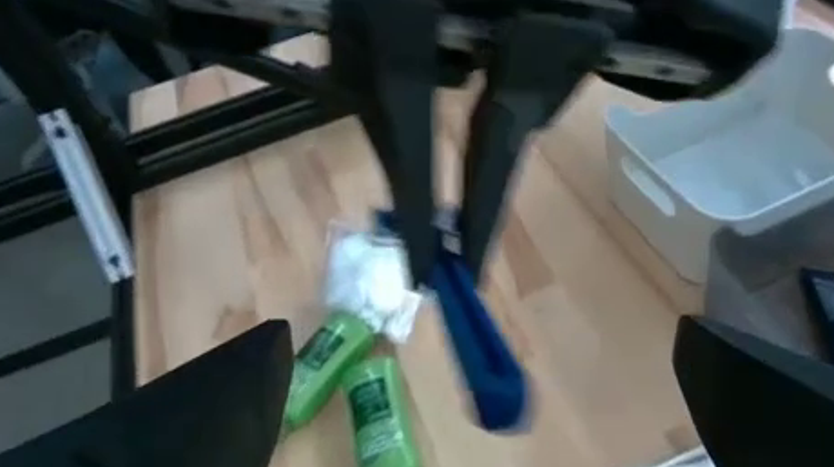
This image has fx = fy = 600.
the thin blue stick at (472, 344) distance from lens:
0.11 m.
